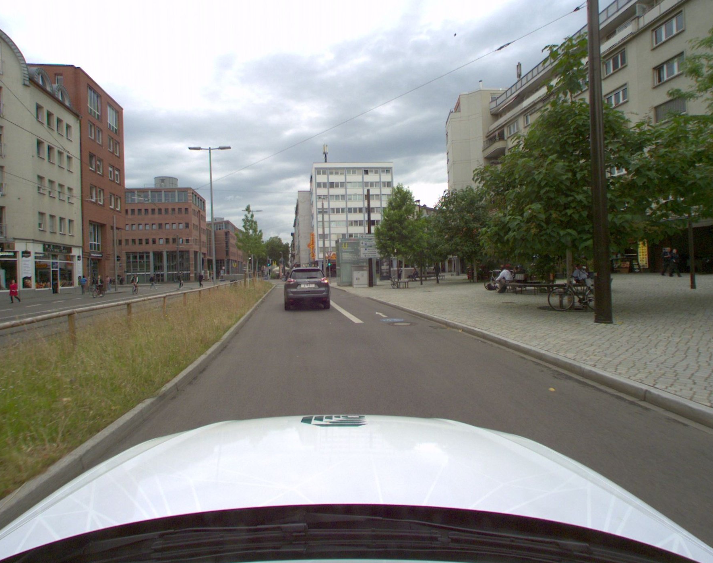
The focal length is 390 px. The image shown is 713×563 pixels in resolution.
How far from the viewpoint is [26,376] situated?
186 inches

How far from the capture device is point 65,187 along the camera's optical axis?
33.2 meters

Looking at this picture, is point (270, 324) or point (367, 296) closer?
point (270, 324)

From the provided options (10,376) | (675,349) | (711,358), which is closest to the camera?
(10,376)

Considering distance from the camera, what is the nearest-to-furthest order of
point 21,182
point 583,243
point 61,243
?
point 583,243, point 21,182, point 61,243

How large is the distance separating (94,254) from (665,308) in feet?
150

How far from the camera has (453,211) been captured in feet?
107

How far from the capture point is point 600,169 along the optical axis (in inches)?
444

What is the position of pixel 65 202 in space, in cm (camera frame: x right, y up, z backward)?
(-2641, 707, -3319)

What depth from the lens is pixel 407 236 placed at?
28663mm

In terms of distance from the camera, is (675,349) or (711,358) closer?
(711,358)

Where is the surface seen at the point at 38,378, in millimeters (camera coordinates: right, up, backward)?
(-4030, -1214, -4685)

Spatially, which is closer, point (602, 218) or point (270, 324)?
point (602, 218)

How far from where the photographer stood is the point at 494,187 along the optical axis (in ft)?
43.2

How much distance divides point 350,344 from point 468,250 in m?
24.0

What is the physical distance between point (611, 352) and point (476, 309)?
665 cm

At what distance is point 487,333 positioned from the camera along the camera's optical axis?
28.2 ft

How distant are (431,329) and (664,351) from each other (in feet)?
14.6

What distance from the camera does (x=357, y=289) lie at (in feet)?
102

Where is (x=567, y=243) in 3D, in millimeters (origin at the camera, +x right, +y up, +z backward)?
(5760, 1053, -11189)

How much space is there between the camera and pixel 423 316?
1245cm

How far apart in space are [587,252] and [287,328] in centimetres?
807

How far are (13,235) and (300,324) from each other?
2930cm
